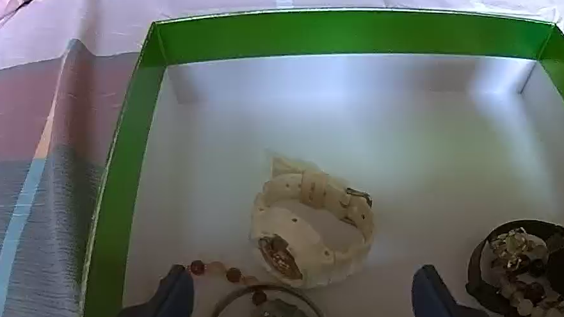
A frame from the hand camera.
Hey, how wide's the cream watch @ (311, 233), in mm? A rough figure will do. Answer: Roughly 60 mm
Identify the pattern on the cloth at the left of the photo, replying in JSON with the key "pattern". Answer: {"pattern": "multicolored stripes or blocks"}
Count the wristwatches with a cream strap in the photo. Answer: There is one wristwatch with a cream strap.
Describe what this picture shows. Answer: An open box with green inner edges and a pale bottom sits on a colorful cloth, holding a cream watch, some beads and other jewelry-like items, with dark gripper tips at the bottom edge.
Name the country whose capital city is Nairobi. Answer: Kenya
